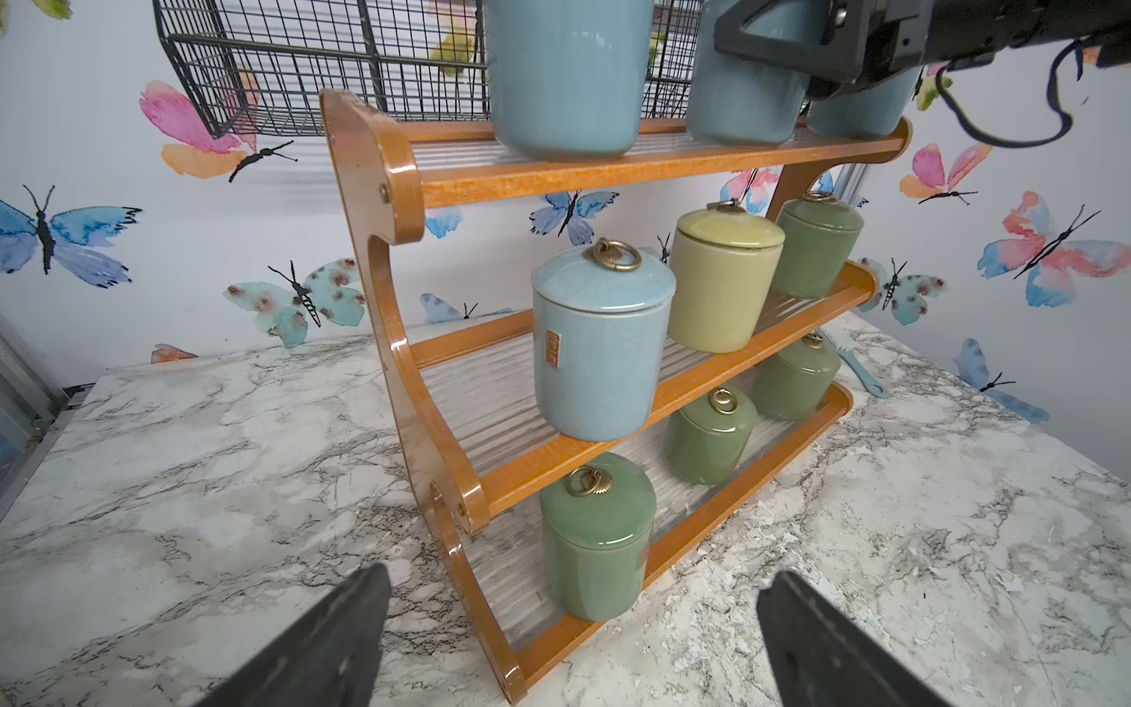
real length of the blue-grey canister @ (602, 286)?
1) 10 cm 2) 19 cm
1) 10 cm
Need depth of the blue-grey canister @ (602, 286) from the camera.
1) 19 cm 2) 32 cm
1) 19 cm
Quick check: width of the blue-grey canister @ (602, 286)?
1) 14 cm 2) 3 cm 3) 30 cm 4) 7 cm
4) 7 cm
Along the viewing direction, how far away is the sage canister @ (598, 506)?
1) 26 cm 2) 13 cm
1) 26 cm
